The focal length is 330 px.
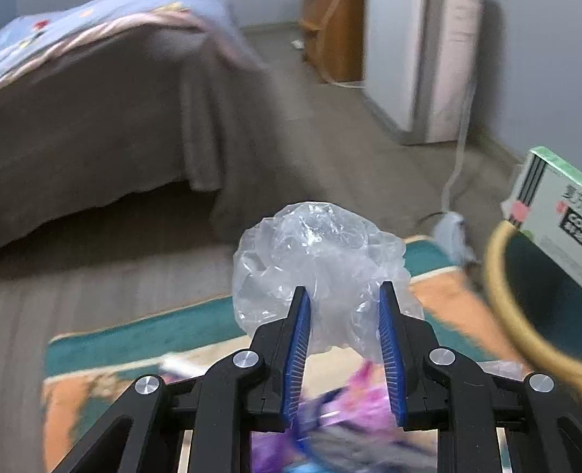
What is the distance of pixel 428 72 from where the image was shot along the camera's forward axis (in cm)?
82.8

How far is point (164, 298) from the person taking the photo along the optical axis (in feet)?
2.180

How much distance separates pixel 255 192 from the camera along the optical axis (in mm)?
888

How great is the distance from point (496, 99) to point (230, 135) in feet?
2.695

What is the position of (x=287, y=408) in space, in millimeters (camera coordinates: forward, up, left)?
(71, -40, 2)

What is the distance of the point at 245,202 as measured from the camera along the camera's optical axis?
31.96 inches

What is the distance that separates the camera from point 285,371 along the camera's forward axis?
0.079 meters

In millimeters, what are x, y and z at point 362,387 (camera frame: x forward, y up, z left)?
(259, -131, -57)

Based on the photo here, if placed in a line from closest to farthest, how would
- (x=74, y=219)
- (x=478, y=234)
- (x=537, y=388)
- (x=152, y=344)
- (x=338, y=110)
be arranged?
(x=537, y=388)
(x=152, y=344)
(x=478, y=234)
(x=74, y=219)
(x=338, y=110)

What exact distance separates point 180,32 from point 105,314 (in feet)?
1.960

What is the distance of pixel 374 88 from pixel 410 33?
36.7 centimetres

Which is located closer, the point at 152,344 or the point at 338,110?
the point at 152,344

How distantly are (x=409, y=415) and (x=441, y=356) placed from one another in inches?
0.71

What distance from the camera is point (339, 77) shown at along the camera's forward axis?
4.764ft

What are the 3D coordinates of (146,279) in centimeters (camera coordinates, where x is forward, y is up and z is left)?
(70.2, -10.1, 33.1)

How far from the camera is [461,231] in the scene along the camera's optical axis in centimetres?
60.2

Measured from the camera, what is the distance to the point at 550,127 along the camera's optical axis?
2.120 ft

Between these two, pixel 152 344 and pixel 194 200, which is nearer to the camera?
pixel 152 344

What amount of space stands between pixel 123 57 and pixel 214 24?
19.5cm

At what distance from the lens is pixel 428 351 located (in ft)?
0.250

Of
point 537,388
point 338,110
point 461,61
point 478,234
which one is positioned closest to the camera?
point 537,388

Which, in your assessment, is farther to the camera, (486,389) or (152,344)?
(152,344)

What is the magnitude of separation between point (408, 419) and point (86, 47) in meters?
0.750
